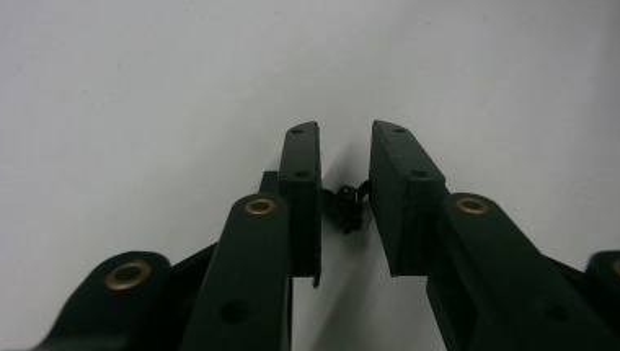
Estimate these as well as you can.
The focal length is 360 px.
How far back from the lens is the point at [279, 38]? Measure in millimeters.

143 mm.

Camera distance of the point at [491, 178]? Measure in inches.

Its depth is about 4.5 in.

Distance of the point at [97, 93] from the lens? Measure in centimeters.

Around 13.9 cm.

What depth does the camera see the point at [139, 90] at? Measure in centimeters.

The point at [139, 90] sits about 13.8 cm away.

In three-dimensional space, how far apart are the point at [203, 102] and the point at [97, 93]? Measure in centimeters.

They're about 4.3 cm apart.

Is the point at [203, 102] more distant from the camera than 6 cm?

Yes.

